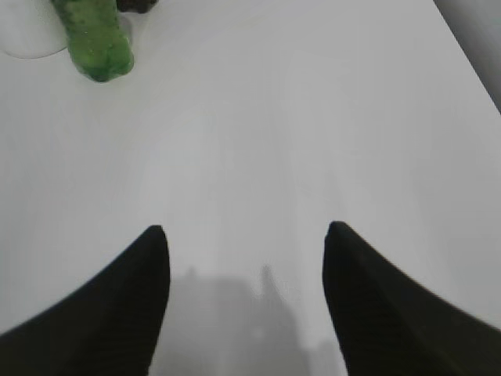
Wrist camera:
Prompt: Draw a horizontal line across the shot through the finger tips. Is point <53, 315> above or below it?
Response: below

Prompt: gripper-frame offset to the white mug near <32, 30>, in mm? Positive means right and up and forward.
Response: -218, +42, +334

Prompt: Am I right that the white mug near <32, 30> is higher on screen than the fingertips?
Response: yes

